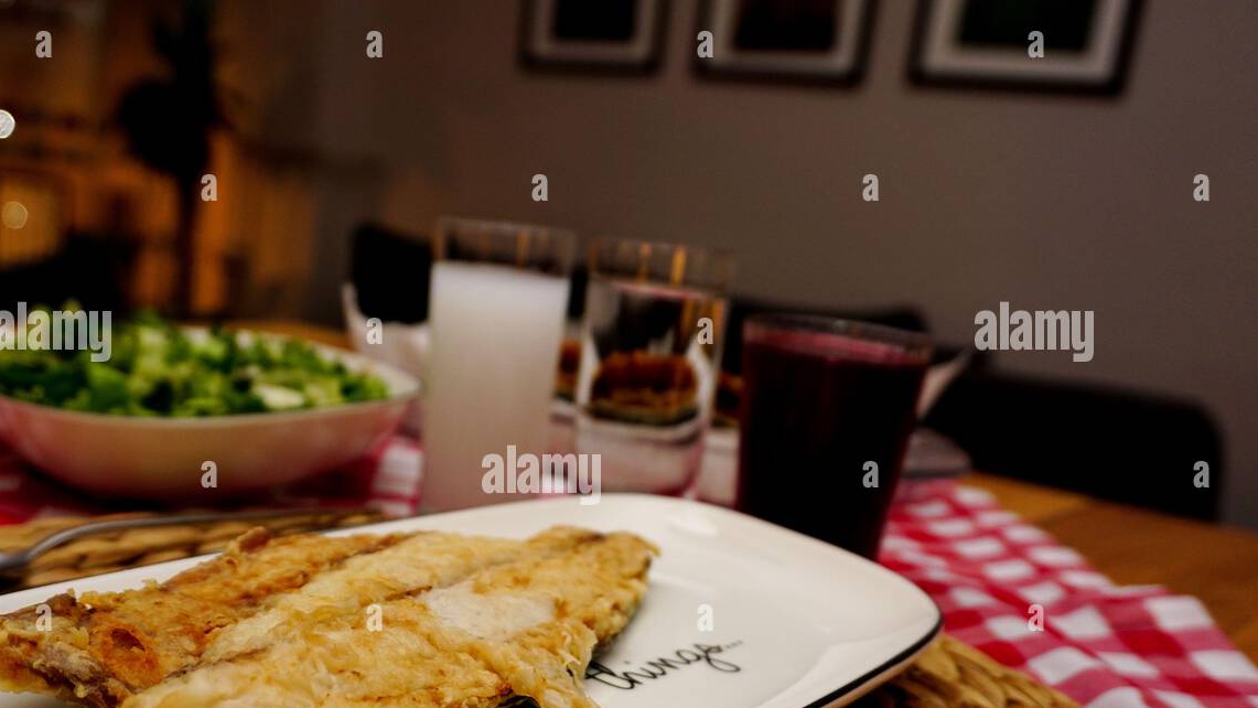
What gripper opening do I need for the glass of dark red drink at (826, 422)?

Approximately 0.075m.

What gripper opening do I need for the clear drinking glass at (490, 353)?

Approximately 0.060m.

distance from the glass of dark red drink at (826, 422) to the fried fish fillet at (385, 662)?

That's roughly 0.281m.

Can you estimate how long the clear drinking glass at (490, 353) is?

It's about 0.139m long.

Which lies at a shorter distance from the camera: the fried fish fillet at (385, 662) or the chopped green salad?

The fried fish fillet is in front.

